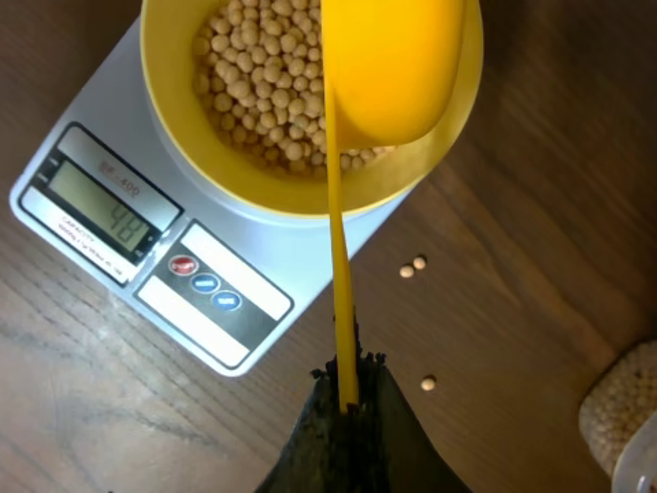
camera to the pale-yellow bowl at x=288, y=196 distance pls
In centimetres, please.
17.4 centimetres
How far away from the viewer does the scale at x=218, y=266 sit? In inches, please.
9.0 inches
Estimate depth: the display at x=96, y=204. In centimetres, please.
22.1 centimetres
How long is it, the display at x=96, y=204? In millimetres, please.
51 millimetres
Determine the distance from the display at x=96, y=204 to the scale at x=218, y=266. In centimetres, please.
6.8 centimetres
